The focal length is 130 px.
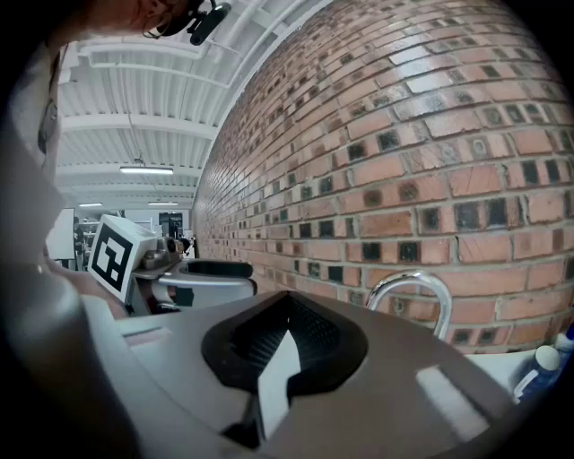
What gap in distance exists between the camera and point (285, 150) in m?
0.477

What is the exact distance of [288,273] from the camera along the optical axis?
1.618ft

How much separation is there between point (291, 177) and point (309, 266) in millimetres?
309

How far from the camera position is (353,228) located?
1.004 feet

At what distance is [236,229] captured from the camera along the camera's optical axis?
0.882 metres

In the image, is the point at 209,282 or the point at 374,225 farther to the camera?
the point at 374,225

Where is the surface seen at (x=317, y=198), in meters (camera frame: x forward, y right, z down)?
(0.384, 0.084, -0.083)

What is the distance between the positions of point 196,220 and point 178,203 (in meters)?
1.461

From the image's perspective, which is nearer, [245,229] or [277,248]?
[277,248]

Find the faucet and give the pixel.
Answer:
(443, 299)

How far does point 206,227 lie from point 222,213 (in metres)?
1.055

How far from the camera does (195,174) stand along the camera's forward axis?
3078mm

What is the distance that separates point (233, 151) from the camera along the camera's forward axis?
0.938 meters

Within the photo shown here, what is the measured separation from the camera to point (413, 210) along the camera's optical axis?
0.675 feet

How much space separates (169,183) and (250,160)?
4502 mm

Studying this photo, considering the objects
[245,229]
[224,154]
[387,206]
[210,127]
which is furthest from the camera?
[210,127]

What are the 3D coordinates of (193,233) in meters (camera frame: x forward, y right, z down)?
(3.543, -2.825, 0.196)

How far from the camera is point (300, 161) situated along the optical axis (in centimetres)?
42.3
